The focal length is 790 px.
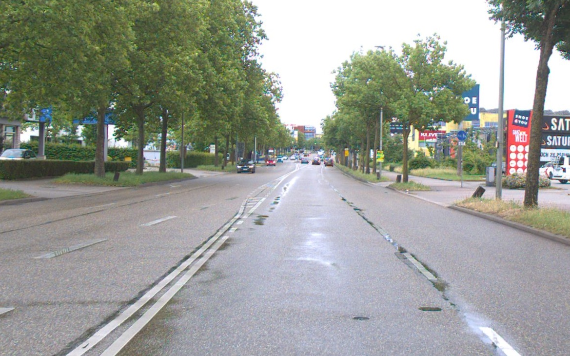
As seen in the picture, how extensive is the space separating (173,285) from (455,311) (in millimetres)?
3548

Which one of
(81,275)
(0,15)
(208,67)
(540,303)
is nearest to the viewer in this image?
(540,303)

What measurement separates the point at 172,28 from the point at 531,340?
37.8m

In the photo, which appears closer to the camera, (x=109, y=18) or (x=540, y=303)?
(x=540, y=303)

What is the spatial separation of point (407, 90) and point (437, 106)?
6.15 feet

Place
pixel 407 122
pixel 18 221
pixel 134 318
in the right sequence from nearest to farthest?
pixel 134 318, pixel 18 221, pixel 407 122

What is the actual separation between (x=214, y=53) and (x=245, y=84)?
4.04 meters

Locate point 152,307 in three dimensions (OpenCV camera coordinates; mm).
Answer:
(-1354, 1266, 8236)

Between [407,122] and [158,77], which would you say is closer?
[158,77]

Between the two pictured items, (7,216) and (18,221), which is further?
(7,216)

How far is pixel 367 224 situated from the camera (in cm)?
1877

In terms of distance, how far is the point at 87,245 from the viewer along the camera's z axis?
1447 cm

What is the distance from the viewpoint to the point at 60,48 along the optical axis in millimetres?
27783

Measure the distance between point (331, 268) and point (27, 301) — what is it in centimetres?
419

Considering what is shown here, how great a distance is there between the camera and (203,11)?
157ft

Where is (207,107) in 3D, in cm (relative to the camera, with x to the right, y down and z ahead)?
(-489, -432, 5054)

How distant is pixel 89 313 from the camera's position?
803 centimetres

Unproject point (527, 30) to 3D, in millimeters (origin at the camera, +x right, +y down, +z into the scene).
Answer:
(6529, -3785, 20740)

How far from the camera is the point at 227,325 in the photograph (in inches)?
294

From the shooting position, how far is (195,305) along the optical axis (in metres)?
8.43

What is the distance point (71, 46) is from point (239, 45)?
27.9 metres

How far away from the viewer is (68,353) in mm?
6310

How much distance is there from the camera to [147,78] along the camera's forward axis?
45.5 meters
